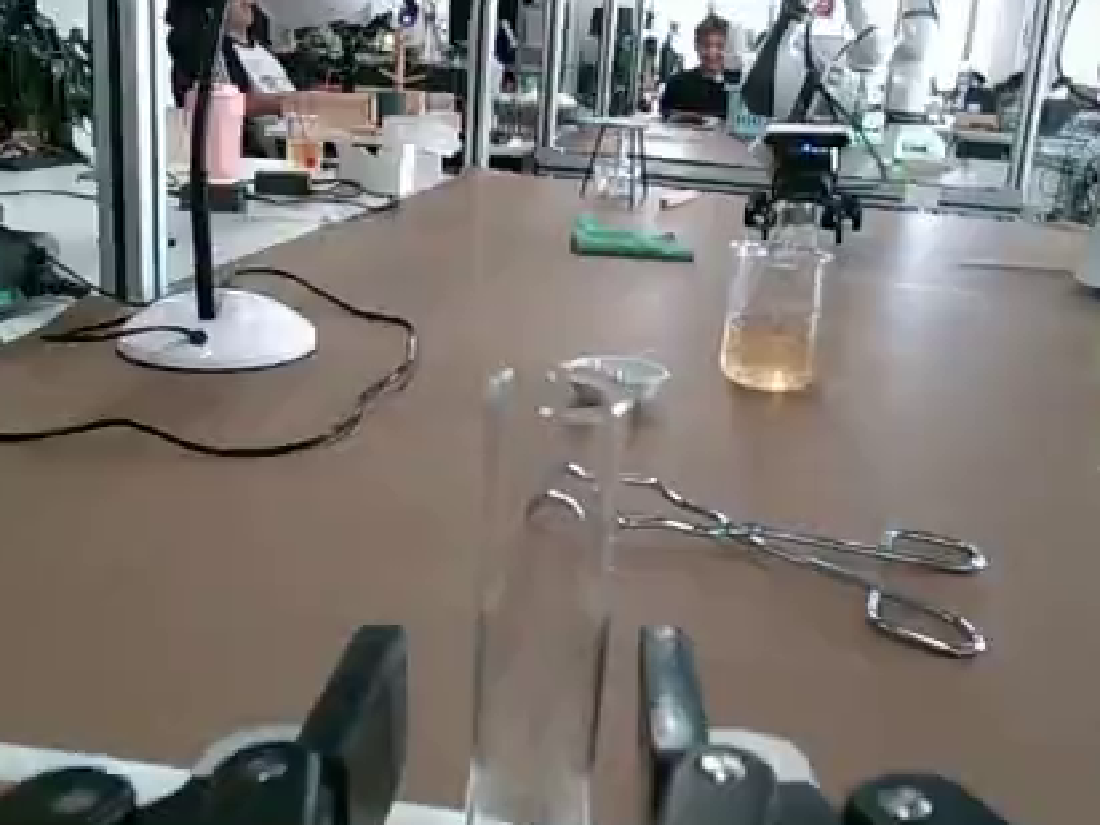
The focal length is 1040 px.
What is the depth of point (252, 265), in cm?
104.0
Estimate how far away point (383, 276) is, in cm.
103.5
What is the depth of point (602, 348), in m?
0.834
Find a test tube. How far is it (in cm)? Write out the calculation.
Pixel: (556, 431)
Endpoints: (473, 663), (603, 670)
Apparent size = √((603 - 473)² + (670 - 663)²) = 130 px
Actual size ≈ 1.8 cm
Depth = focal length · actual size / apparent size = 1040 · 1.8 / 130 = 14.4 cm
